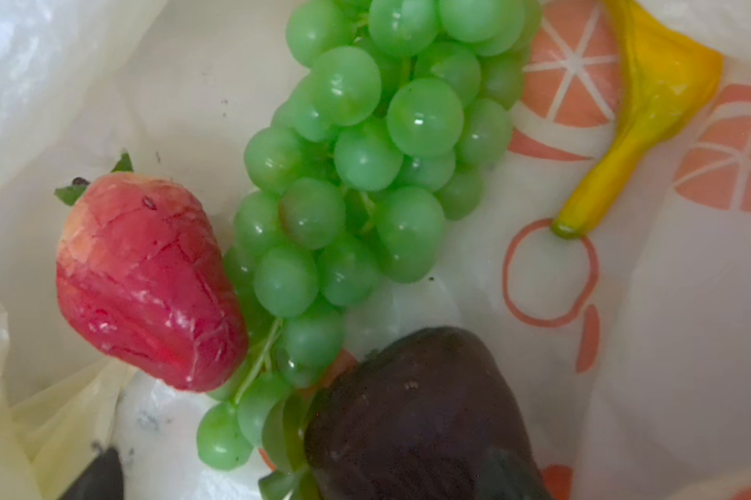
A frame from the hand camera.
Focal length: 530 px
Q1. If I want to set a napkin beside the red strawberry at x=147, y=299 on the side away from the yellow banana, which side of the red strawberry at x=147, y=299 is that in the image, right or left? Format: JSON
A1. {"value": "left"}

Q2. If the red strawberry at x=147, y=299 got shoved toward the dark brown wrinkled fruit at x=419, y=410, would it move to the right from the camera's view? Format: JSON
A2. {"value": "yes"}

Q3. If the photo were rotated 90 degrees clockwise, would the dark brown wrinkled fruit at x=419, y=410 appear below or above the yellow banana? Format: JSON
A3. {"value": "above"}

Q4. Scanning this photo from bottom to top, which do you reach first, the red strawberry at x=147, y=299 or the dark brown wrinkled fruit at x=419, y=410? Format: JSON
A4. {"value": "the dark brown wrinkled fruit"}

